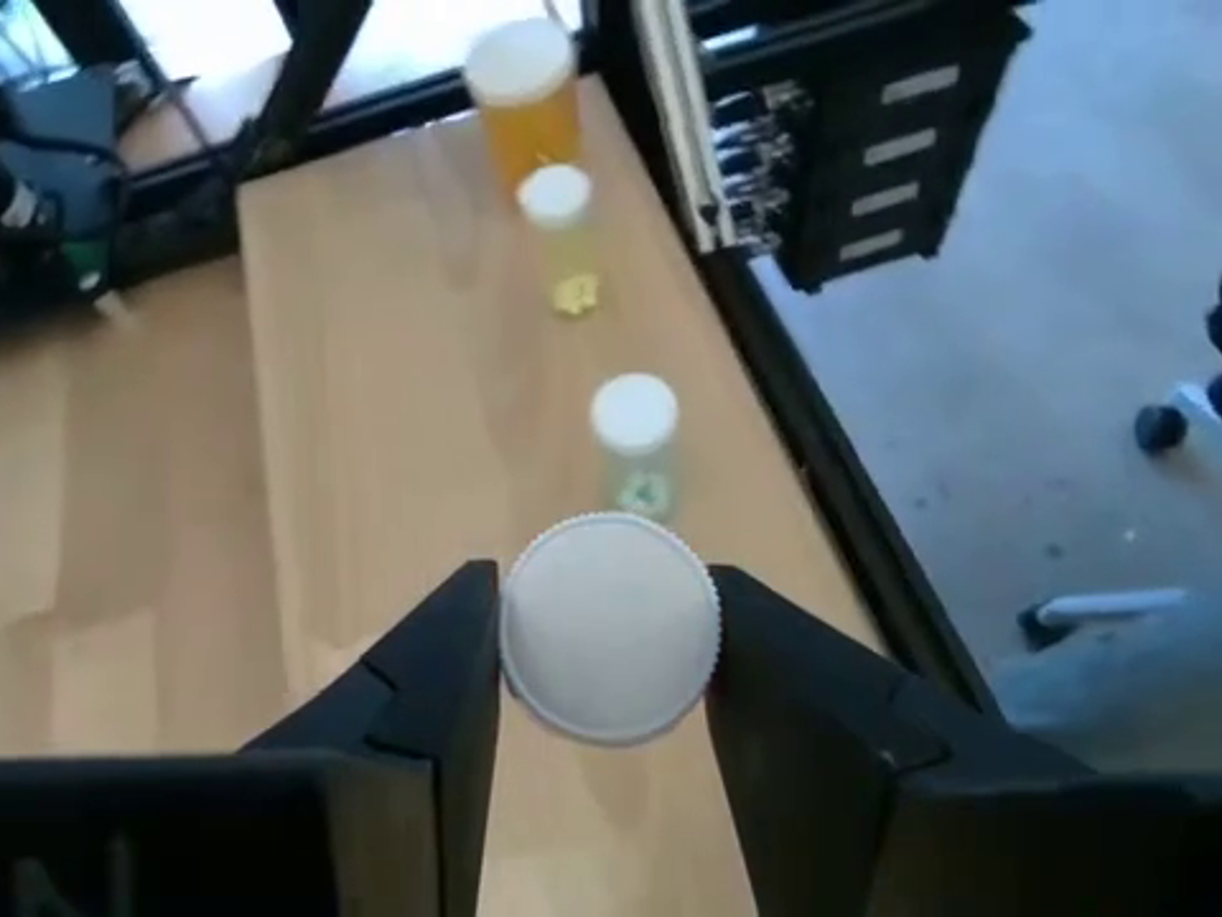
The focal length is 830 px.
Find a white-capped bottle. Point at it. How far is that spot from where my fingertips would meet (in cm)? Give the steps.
Where the fingertips would meet: pixel (610, 611), depth ~ 11.0 cm
White-capped bottle: pixel (609, 625), depth ~ 9.7 cm
Forward = object depth - fingertip depth = 9.7 - 11.0 = -1.3 cm
Right of the fingertips ~ -0.1 cm
Down from the fingertips ~ -0.1 cm
Distance = sqrt(forward**2 + right**2 + down**2) = sqrt((-1.3)**2 + (-0.1)**2 + (-0.1)**2) = 1.3 cm
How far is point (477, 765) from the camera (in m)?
0.083
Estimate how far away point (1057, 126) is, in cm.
152.7
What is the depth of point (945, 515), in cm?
118.2
